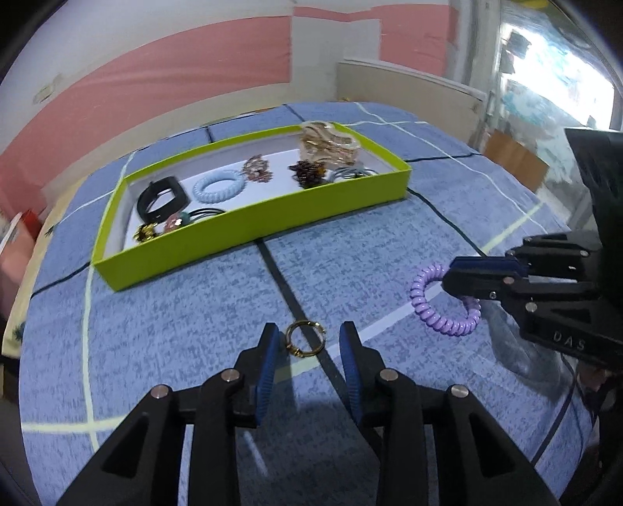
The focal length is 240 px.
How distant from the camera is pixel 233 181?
22.5 centimetres

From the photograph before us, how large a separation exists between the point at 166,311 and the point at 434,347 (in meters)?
0.168

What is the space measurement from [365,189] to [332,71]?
1457 millimetres

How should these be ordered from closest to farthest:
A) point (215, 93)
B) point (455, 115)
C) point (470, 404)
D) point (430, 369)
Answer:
point (470, 404), point (430, 369), point (455, 115), point (215, 93)

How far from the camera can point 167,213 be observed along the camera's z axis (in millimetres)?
190

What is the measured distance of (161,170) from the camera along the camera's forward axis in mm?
223

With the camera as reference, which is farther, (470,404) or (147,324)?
(147,324)

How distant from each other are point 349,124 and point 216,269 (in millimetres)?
356

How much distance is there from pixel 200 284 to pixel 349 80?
1463 millimetres

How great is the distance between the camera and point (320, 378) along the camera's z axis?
0.111m

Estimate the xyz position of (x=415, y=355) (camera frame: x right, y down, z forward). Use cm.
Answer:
(6.0, 4.9, 11.7)

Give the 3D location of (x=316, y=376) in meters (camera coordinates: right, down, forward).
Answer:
(0.004, 0.055, 0.112)

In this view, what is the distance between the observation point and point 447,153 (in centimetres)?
31.2

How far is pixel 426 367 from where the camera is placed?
11.2cm

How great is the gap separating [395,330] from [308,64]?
151.1 centimetres

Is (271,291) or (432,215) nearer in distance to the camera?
(271,291)

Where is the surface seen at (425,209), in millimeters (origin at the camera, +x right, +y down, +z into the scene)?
(111, -55, 202)

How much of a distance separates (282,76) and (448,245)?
140.9 centimetres

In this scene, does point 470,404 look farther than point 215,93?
No

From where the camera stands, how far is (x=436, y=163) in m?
0.278

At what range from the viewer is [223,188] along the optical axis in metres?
0.220

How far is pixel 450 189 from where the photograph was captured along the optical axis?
0.232m

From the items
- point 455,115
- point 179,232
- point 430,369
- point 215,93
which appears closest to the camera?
point 430,369
